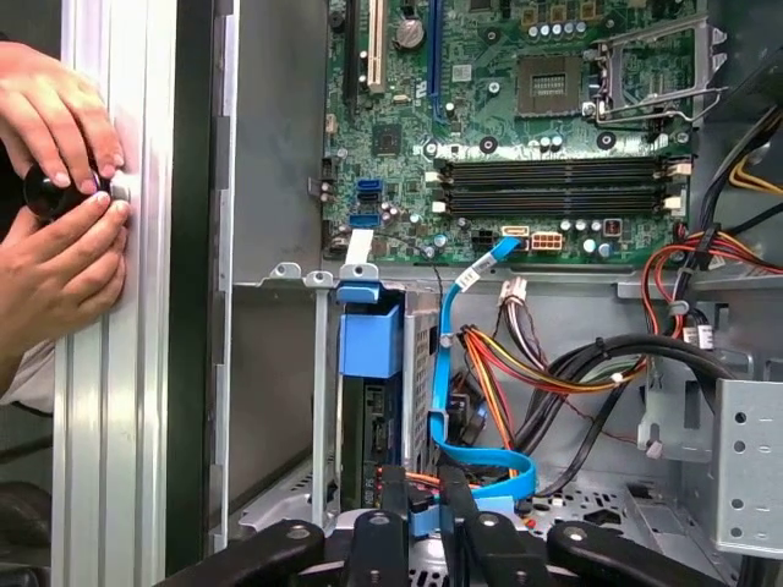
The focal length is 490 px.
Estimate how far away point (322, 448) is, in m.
0.213
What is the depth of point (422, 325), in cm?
23.0
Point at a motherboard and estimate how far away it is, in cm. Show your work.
Position in the image: (487, 121)
Edge pixels: (326, 133), (691, 133)
Apparent size = 691 − 326 = 365 px
Actual size ≈ 24.2 cm
Distance = focal length × actual size ÷ apparent size = 490 × 24.2 ÷ 365 = 32.5 cm
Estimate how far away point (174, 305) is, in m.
0.209
